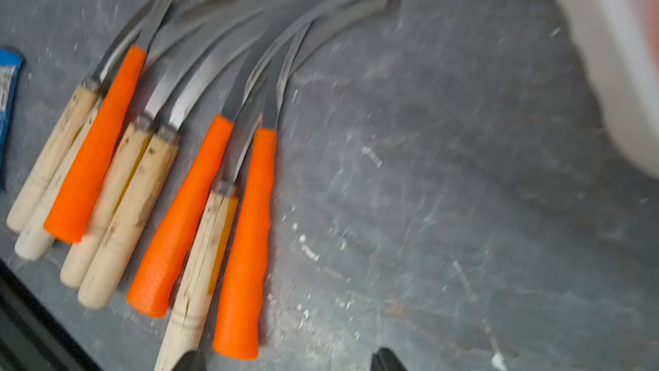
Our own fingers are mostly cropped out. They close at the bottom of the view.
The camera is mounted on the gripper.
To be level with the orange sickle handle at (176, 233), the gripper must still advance 15.1 cm.
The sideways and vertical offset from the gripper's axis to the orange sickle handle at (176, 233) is 8.3 cm left and 7.3 cm down.
